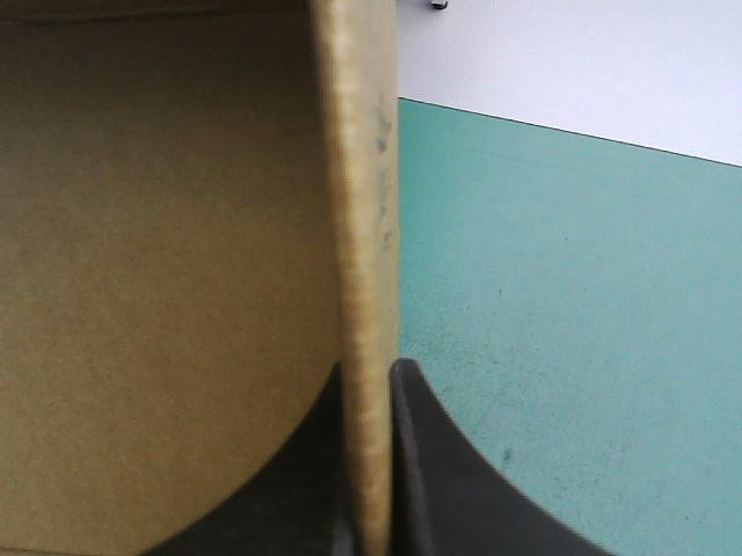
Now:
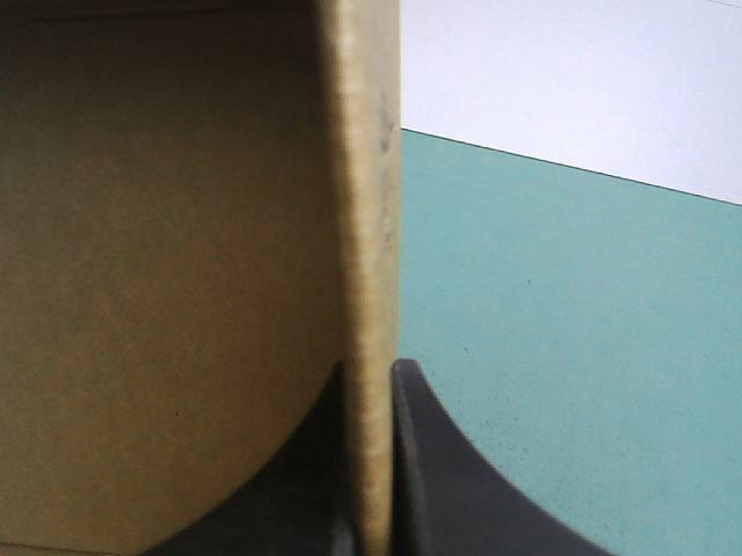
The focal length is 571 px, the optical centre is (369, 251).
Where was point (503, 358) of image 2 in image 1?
[527, 299]
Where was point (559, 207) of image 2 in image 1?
[598, 176]
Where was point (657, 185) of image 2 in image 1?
[701, 157]
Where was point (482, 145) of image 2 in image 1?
[532, 122]
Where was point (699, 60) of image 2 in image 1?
out of view
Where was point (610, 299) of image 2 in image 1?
[637, 255]
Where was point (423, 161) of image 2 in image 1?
[475, 136]
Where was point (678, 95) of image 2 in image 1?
[726, 73]
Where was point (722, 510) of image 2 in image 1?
[723, 441]
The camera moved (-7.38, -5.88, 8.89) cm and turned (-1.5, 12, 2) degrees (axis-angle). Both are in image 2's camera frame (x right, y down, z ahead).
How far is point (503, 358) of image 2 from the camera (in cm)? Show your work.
Same point in image 1: (527, 299)
Lens distortion: small
With the camera's turn undone = (527, 299) rotated by (1.5, -12, -2) degrees = (405, 279)
Shift in x = 405 − 503 = -98 px
Pixels from centre = 405 − 369 = 36 px
Depth = (focal length × move right − pixels from centre × move ahead) ÷ shift = (571 × (-7.38) − 36 × 8.89) ÷ (-98) = (-4213.98 − 320.04) ÷ (-98) = -4534.02 ÷ (-98) = 46.3 cm
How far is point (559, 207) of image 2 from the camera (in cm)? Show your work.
Same point in image 1: (598, 176)
Lens distortion: small
With the camera's turn undone = (598, 176) rotated by (1.5, -12, -2) degrees = (466, 160)
Shift in x = 466 − 559 = -93 px
Pixels from centre = 466 − 369 = 97 px
Depth = (focal length × move right − pixels from centre × move ahead) ÷ shift = (571 × (-7.38) − 97 × 8.89) ÷ (-93) = (-4213.98 − 862.33) ÷ (-93) = -5076.31 ÷ (-93) = 54.6 cm
